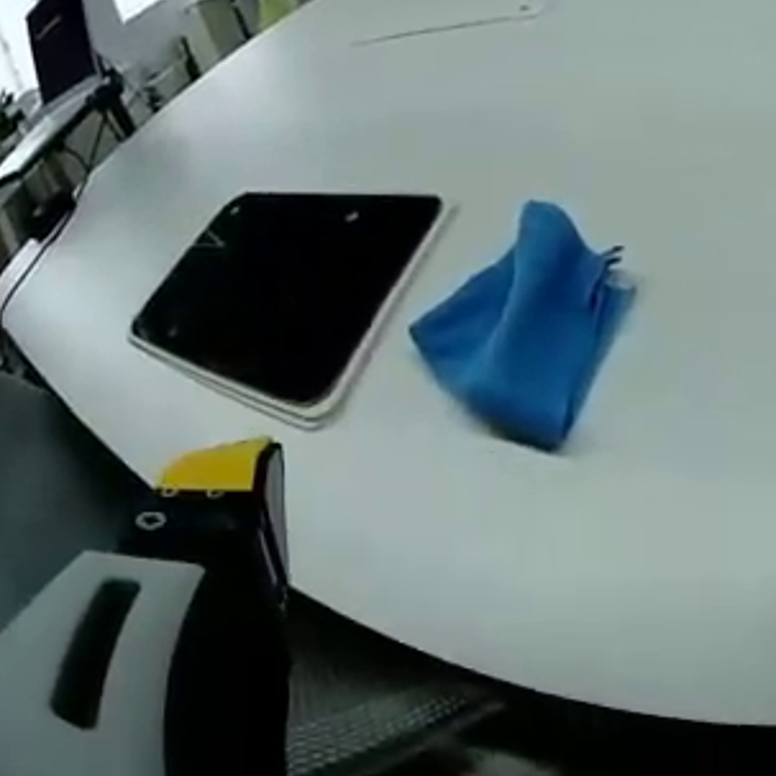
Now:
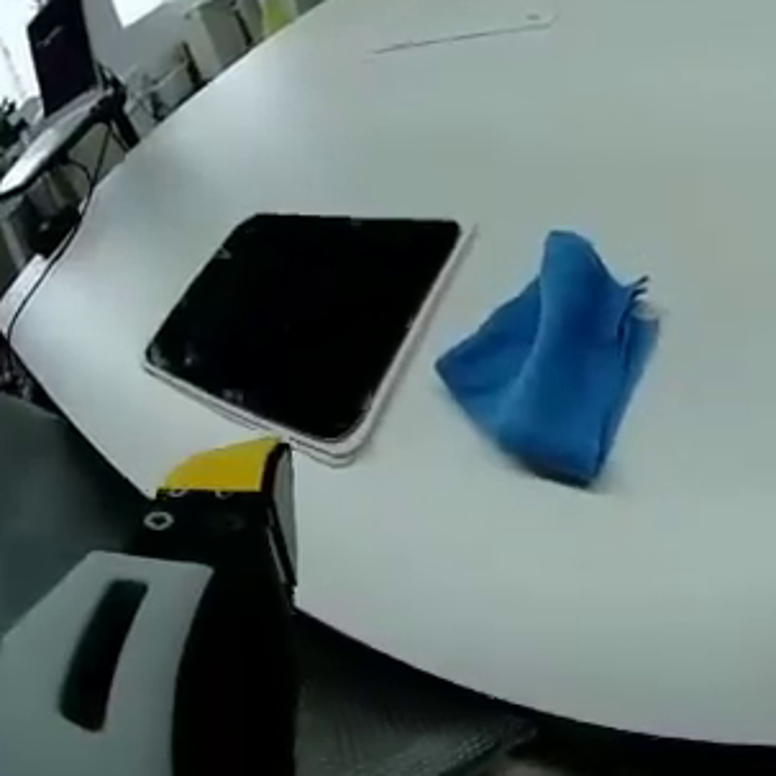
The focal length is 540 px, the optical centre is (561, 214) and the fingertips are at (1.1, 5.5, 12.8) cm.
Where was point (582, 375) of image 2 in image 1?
[552, 338]
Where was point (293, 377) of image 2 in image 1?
[272, 346]
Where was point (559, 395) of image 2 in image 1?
[528, 358]
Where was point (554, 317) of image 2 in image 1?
[526, 283]
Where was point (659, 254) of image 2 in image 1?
[636, 227]
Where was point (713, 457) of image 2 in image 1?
[685, 425]
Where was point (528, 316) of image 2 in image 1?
[502, 282]
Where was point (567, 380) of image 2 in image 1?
[536, 343]
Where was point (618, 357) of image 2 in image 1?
[590, 322]
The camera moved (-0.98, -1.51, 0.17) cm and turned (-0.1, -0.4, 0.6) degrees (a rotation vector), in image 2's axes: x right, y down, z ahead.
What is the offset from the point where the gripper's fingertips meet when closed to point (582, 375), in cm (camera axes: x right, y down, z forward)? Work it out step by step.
In image 1: (552, 338)
Lens distortion: small
Corrected for the turn = (552, 338) rotated by (0.1, 0.4, -0.6) degrees = (557, 337)
Parallax in y = 337 - 375 = -38 px
Pixels from centre = 337 - 214 = 123 px
Depth = (focal length × move down - pixels from centre × move ahead) / parallax = (540 × (-1.51) - 123 × 0.17) / (-38) = (-815.4 - 20.91) / (-38) = -836.31 / (-38) = 22.0 cm
Right of the camera ≈ 0.9 cm
Down from the camera ≈ 6.8 cm
From the fingertips = (right, down, depth) - fingertips = (0.9, 6.8, 22.0) - (1.1, 5.5, 12.8) = (-0.2, 1.3, 9.2) cm
Between the fingers? no
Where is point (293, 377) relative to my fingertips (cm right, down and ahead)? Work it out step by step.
In image 1: (272, 346)
Lens distortion: too large to triangulate
Estimated depth ≈ 25.3 cm
Right of the camera ≈ -14.3 cm
Down from the camera ≈ 8.7 cm
From the fingertips = (right, down, depth) - fingertips = (-14.3, 8.7, 25.3) - (1.1, 5.5, 12.8) = (-15.4, 3.2, 12.5) cm
Between the fingers? no
